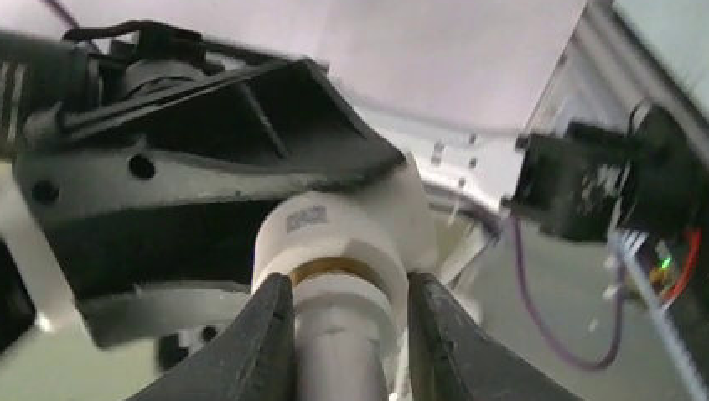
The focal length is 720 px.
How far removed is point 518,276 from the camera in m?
0.843

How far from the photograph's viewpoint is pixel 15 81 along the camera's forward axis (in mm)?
285

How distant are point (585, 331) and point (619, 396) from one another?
8.2 centimetres

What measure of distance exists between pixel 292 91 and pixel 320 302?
0.375ft

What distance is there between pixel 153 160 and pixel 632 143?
0.417 meters

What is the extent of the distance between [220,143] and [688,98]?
1.650 ft

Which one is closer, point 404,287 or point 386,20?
point 404,287

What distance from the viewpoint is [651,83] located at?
0.652 metres

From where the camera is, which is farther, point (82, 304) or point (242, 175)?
point (82, 304)

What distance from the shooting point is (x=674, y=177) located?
0.549 m

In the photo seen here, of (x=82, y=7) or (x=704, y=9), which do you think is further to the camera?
(x=82, y=7)

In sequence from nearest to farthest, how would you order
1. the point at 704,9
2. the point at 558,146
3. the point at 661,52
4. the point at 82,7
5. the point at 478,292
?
the point at 558,146
the point at 704,9
the point at 661,52
the point at 82,7
the point at 478,292

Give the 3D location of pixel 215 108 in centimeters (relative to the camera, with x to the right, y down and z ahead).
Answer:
(-4.6, -3.0, 23.6)

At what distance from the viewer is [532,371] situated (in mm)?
90

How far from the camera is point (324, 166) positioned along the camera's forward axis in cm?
20.4

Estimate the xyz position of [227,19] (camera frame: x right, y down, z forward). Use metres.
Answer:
(-0.140, -0.198, 0.788)

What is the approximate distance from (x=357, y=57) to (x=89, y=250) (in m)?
0.635

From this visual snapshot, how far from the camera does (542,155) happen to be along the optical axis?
52.6cm

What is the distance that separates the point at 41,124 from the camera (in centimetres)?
23.2

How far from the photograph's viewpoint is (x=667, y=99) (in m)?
0.626

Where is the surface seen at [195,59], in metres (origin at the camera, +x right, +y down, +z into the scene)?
(-0.075, -0.066, 0.339)

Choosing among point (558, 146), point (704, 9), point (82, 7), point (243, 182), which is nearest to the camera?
point (243, 182)

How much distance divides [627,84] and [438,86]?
236mm
